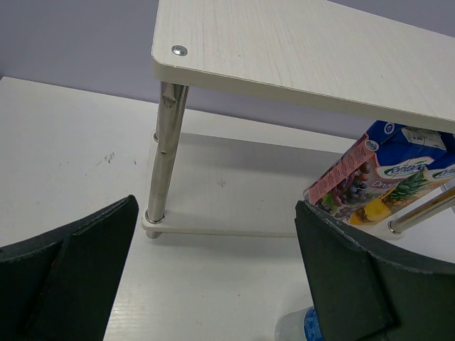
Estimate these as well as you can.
closest to claw, the bottle or the metal leg at 173,99: metal leg
